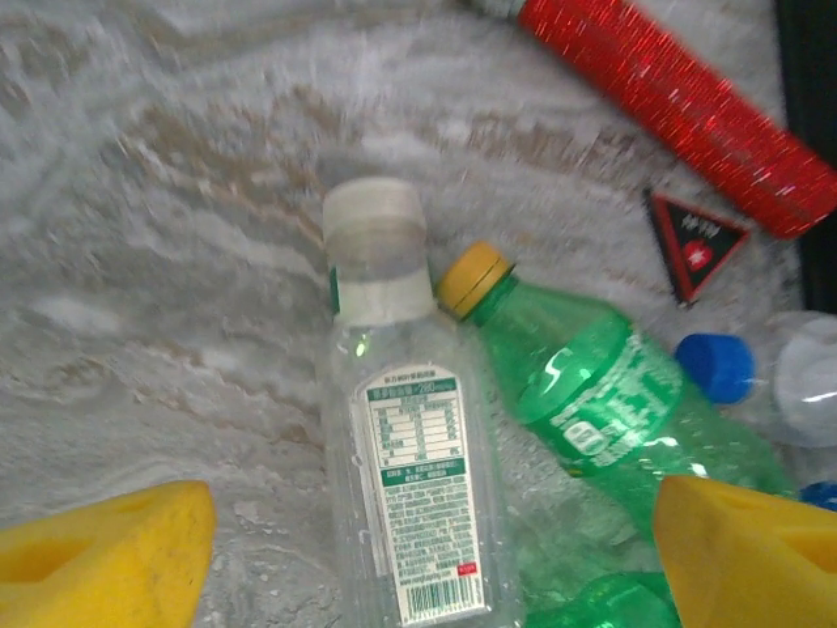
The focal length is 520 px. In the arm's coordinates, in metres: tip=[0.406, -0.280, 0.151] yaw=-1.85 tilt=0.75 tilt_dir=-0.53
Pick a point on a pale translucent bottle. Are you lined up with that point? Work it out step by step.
Pale translucent bottle: pixel (425, 555)
Going straight down, the gripper lands at: (381, 488)
Gap right in the picture ≈ 0.014 m
Gap up in the picture ≈ -0.020 m
Picture right, in the arm's axes = (cos(yaw), sin(yaw)) = (cos(-1.85), sin(-1.85)) = (-0.276, -0.961)
Picture up, in the arm's axes = (-sin(yaw), cos(yaw)) = (0.961, -0.276)
Move = gap right × picture right + gap up × picture up = 0.014 × (-0.276, -0.961) + (-0.020) × (0.961, -0.276) = (-0.023, -0.008) m
Target = tip + move = (0.406, -0.280) + (-0.023, -0.008) = (0.383, -0.288) m
Length of the move = √((-0.023)² + (-0.008)²) = 0.024 m
Lined up (within 0.02 m)? 0.024 ≥ 0.02, so no
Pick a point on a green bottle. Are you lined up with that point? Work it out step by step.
Green bottle: pixel (585, 380)
Going straight down, the gripper lands at: (381, 488)
Gap right in the picture ≈ 0.071 m
Gap up in the picture ≈ 0.035 m
Picture right, in the arm's axes = (cos(yaw), sin(yaw)) = (cos(-1.85), sin(-1.85)) = (-0.276, -0.961)
Picture up, in the arm's axes = (-sin(yaw), cos(yaw)) = (0.961, -0.276)
Move = gap right × picture right + gap up × picture up = 0.071 × (-0.276, -0.961) + 0.035 × (0.961, -0.276) = (0.014, -0.078) m
Target = tip + move = (0.406, -0.280) + (0.014, -0.078) = (0.420, -0.358) m
Length of the move = √(0.014² + (-0.078)²) = 0.079 m
Lined up (within 0.02 m)? 0.079 ≥ 0.02, so no
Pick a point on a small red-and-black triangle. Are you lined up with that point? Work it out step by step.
Small red-and-black triangle: pixel (699, 241)
Going straight down, the gripper lands at: (381, 488)
Gap right in the picture ≈ 0.169 m
Gap up in the picture ≈ 0.117 m
Picture right, in the arm's axes = (cos(yaw), sin(yaw)) = (cos(-1.85), sin(-1.85)) = (-0.276, -0.961)
Picture up, in the arm's axes = (-sin(yaw), cos(yaw)) = (0.961, -0.276)
Move = gap right × picture right + gap up × picture up = 0.169 × (-0.276, -0.961) + 0.117 × (0.961, -0.276) = (0.066, -0.195) m
Target = tip + move = (0.406, -0.280) + (0.066, -0.195) = (0.472, -0.475) m
Length of the move = √(0.066² + (-0.195)²) = 0.206 m
Lined up (within 0.02 m)? 0.206 ≥ 0.02, so no
